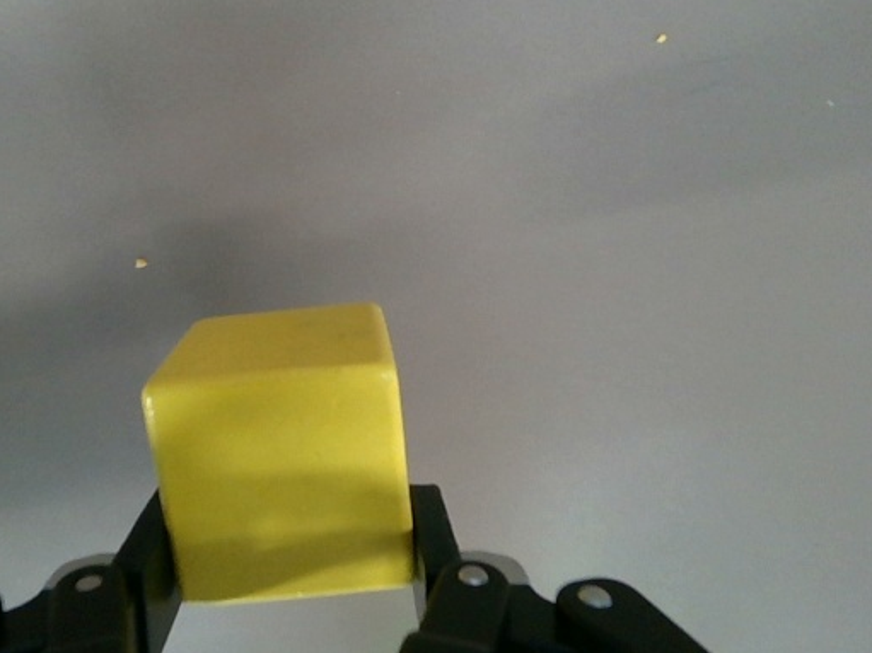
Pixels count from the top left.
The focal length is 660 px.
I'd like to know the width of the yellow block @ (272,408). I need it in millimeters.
Probably around 46 millimeters.
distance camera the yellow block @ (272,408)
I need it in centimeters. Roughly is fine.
Estimated at 12 centimeters.
